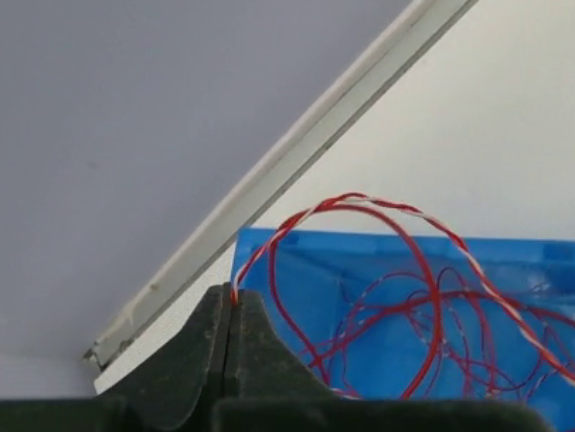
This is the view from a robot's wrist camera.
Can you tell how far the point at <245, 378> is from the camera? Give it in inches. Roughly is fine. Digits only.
3
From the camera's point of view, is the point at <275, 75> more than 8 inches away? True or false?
True.
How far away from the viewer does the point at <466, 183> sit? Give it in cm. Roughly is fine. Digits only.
38
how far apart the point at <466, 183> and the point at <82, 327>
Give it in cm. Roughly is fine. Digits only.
37
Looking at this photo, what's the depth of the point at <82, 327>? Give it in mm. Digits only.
524
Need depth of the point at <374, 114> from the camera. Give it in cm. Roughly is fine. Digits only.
44
